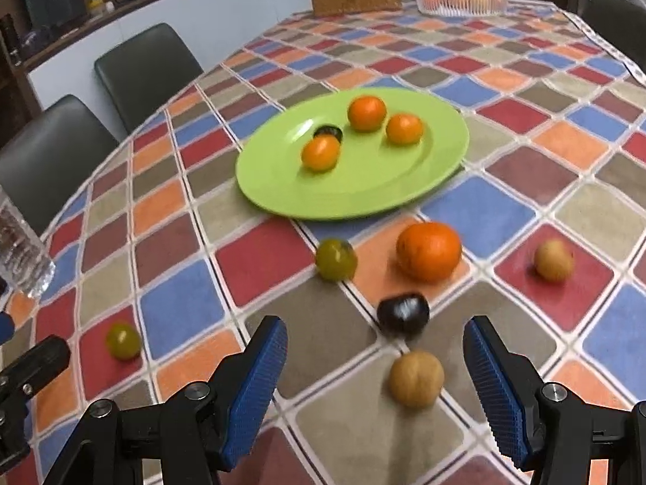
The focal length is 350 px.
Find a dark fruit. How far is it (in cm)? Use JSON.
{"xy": [403, 313], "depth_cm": 18.8}
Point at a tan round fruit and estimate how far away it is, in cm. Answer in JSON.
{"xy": [416, 376], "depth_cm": 15.8}
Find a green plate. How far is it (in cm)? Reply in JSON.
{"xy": [374, 176], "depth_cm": 30.2}
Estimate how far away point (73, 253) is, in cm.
29.6
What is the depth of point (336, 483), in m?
0.141
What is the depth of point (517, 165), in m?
0.299
